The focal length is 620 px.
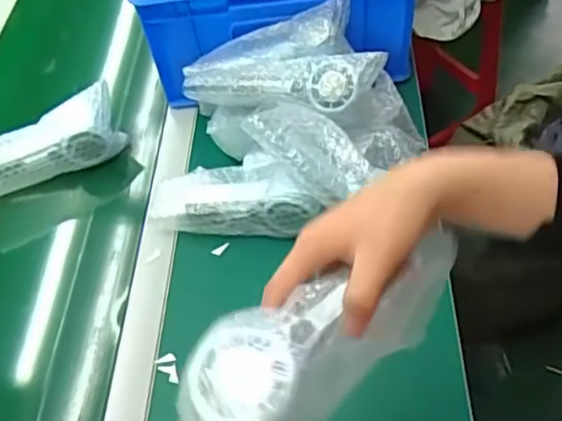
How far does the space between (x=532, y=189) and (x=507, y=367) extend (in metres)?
1.08

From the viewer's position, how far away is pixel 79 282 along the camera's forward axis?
89.2 centimetres

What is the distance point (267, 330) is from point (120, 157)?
1.822 feet

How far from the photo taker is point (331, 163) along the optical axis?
0.64 m

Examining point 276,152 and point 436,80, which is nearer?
point 276,152

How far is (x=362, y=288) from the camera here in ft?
1.10

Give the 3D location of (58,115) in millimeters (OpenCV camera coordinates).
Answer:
(-272, -115, 779)

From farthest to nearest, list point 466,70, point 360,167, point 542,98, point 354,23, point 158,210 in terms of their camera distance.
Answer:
point 466,70 > point 542,98 > point 354,23 > point 158,210 > point 360,167

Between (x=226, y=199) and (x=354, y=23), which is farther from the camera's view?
(x=354, y=23)

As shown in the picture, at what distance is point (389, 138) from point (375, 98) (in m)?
0.07

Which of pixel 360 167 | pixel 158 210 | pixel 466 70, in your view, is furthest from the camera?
pixel 466 70

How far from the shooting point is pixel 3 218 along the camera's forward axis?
83.3 centimetres

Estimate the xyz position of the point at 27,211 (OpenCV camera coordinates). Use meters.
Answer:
(-0.336, 0.002, 0.839)

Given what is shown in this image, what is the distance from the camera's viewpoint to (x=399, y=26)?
782 millimetres

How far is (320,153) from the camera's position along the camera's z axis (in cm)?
63.8

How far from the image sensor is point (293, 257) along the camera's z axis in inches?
14.28

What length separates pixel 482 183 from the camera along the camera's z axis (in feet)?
1.21

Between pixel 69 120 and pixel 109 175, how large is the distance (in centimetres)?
9.3

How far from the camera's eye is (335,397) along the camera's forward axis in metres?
0.35

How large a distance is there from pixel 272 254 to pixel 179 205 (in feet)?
0.38

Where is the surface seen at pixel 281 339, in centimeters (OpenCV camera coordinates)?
(0.0, 7.0, 33.2)

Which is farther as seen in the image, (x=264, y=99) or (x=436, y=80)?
(x=436, y=80)
